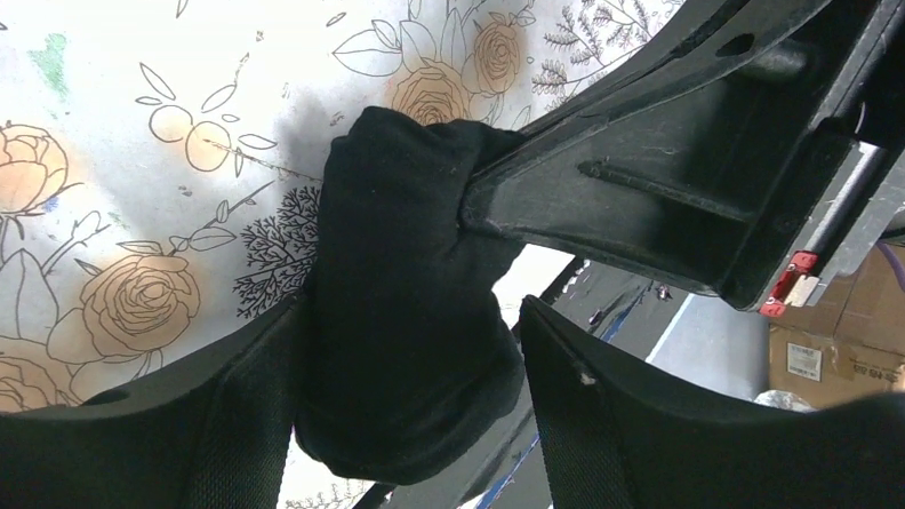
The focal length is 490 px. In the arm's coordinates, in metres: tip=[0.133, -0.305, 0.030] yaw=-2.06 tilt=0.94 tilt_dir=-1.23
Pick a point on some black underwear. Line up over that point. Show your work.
Black underwear: at (406, 257)
Spot straight below the gripper: (415, 301)
Gap right in the picture ≈ -0.016 m
Gap up in the picture ≈ 0.019 m
Picture right, in the arm's axes = (cos(yaw), sin(yaw)) = (cos(-2.06), sin(-2.06)) = (-0.470, -0.883)
Picture up, in the arm's axes = (-sin(yaw), cos(yaw)) = (0.883, -0.470)
Move = gap right × picture right + gap up × picture up = -0.016 × (-0.470, -0.883) + 0.019 × (0.883, -0.470) = (0.024, 0.005) m
Goal = tip + move = (0.133, -0.305) + (0.024, 0.005) = (0.157, -0.300) m
Distance to move = √(0.024² + 0.005²) = 0.025 m
Already lined up (within 0.02 m)? 0.025 ≥ 0.02, so no
